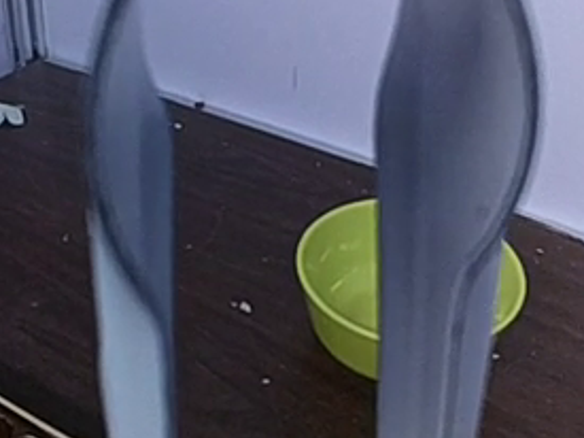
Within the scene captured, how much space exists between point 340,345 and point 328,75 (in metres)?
0.274

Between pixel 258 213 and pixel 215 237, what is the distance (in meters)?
0.038

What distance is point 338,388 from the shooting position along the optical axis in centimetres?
34.8

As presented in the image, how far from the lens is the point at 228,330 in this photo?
1.235ft

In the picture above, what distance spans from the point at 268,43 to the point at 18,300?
0.943 feet

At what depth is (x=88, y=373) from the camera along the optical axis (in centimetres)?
34.6

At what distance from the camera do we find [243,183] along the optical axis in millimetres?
493

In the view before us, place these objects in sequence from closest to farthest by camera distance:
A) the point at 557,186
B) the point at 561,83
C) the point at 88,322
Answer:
the point at 88,322 → the point at 561,83 → the point at 557,186

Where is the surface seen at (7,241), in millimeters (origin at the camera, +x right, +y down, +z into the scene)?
(-178, 14, 427)

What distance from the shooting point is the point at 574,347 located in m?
0.377

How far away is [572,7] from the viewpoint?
421mm

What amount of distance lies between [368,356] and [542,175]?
0.239 meters

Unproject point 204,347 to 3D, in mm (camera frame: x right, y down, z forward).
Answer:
(-45, 66, 365)

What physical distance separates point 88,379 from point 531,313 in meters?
0.247

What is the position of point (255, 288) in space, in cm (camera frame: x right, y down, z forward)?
(-2.0, 3.9, 40.6)

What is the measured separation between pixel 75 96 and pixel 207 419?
36.5cm

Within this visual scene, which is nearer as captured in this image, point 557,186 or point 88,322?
point 88,322

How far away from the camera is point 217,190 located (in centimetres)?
48.5

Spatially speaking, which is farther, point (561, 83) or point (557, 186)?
point (557, 186)

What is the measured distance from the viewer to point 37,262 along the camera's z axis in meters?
0.412

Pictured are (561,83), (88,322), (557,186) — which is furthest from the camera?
(557,186)

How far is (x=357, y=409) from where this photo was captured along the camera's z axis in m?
0.337
